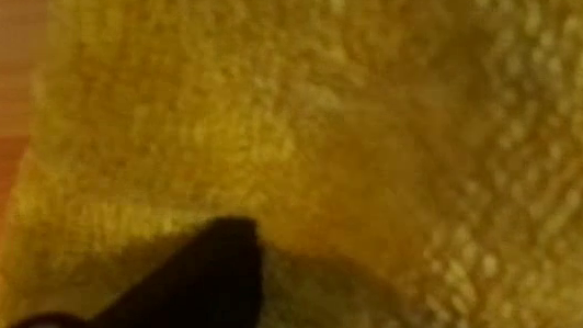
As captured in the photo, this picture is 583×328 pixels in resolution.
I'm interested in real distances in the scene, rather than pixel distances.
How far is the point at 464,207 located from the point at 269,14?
0.04 meters

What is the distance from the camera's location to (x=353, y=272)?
0.433ft

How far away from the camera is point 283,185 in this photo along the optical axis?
0.13 meters

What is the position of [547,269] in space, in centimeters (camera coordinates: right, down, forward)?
(3.8, 1.6, 12.0)

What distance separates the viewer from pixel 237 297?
13.2 cm

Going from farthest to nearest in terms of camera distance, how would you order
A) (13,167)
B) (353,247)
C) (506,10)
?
(13,167), (353,247), (506,10)

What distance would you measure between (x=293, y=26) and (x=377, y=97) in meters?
0.02

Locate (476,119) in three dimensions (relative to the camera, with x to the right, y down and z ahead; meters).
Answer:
(0.027, -0.007, 0.116)

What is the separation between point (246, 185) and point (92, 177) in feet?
0.08

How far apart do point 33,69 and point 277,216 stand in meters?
0.05

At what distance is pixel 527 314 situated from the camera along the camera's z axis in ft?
0.40

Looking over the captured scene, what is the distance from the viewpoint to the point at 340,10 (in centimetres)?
11.6

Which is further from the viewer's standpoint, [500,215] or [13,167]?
[13,167]

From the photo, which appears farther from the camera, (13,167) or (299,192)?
(13,167)

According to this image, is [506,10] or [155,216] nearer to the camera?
[506,10]

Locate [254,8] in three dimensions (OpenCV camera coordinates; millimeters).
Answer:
(-5, -23, 118)

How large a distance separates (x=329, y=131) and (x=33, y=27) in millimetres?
55

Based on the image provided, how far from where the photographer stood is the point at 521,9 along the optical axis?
4.22 inches

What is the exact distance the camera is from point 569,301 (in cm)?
12.2

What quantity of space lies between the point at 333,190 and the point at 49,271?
0.160 feet

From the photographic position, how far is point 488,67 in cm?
11.2

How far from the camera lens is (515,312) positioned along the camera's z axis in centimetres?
12.3

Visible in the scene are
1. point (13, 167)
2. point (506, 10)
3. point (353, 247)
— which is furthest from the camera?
point (13, 167)
